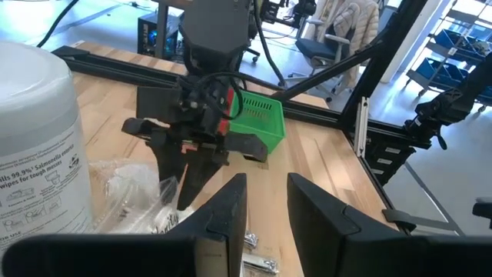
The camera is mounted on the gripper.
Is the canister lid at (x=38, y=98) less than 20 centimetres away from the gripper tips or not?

Yes

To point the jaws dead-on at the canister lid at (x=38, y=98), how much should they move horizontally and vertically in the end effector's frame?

12.9 centimetres left, 3.0 centimetres up

